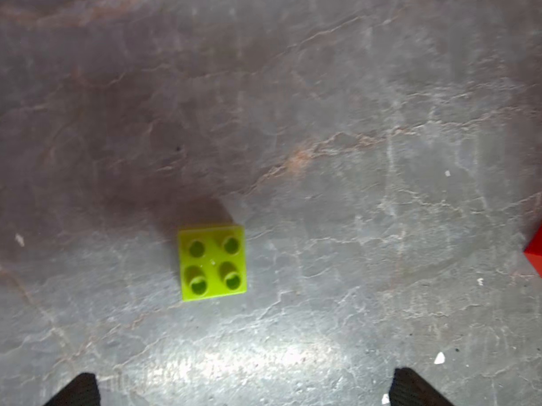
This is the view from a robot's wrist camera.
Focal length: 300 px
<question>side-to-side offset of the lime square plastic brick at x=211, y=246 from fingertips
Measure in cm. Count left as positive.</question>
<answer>1.6</answer>
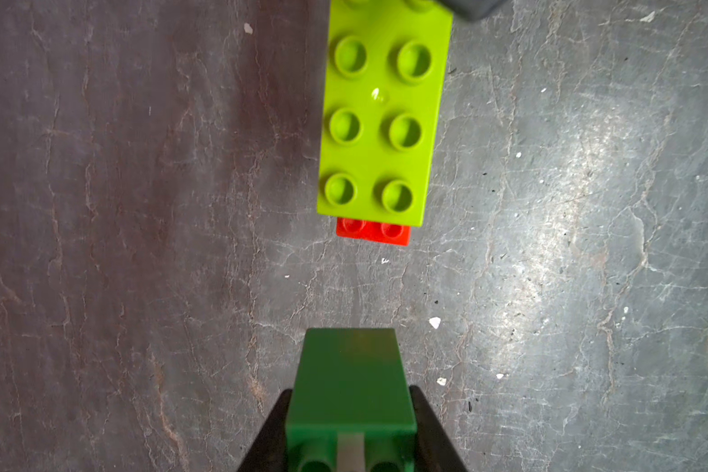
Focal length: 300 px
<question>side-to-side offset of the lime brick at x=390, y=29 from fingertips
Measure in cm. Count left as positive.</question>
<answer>-1.0</answer>
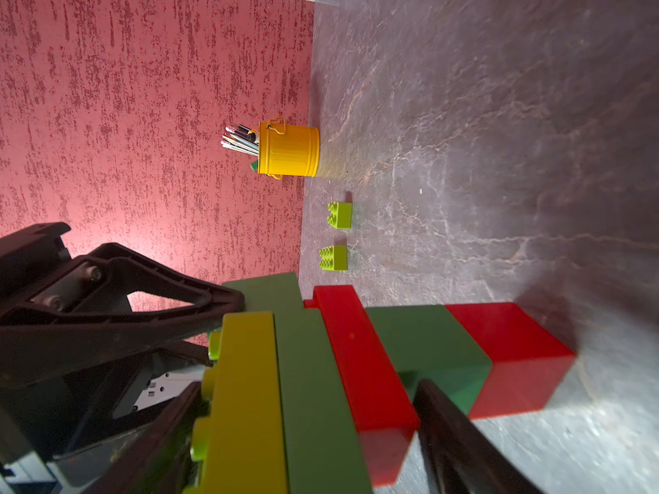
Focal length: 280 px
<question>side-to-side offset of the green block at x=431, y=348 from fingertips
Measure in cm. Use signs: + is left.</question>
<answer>-4.5</answer>
